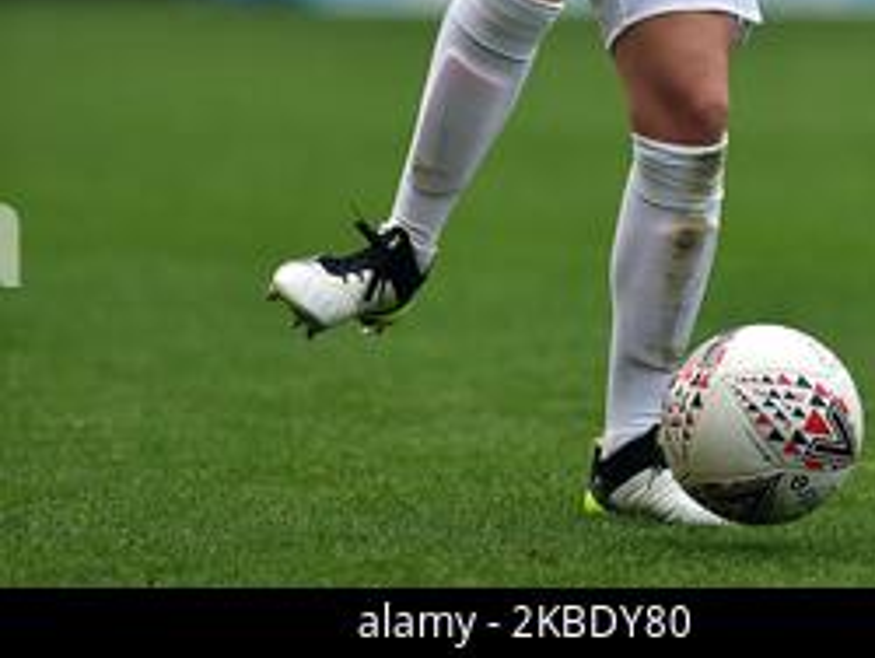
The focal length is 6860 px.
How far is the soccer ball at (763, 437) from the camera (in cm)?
918.7
